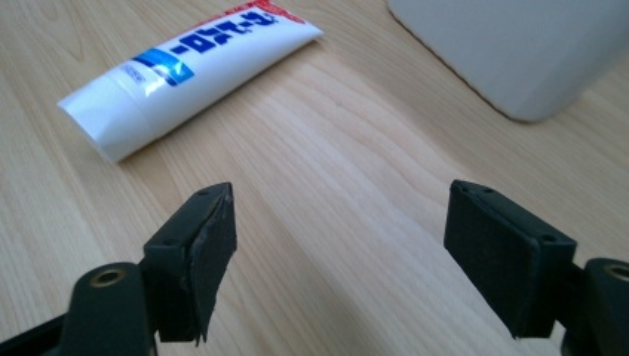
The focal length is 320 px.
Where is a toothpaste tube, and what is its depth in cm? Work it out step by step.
Pixel: (149, 94)
Opposite edges: (172, 40), (211, 103)
Apparent span = sqrt((211 - 172)^2 + (103 - 40)^2) = 74 px
True span: about 3.9 cm
Distance = focal length * true span / apparent span = 320 * 3.9 / 74 = 16.9 cm
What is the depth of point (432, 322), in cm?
14.6
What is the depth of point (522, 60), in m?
0.168
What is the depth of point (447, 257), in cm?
16.0
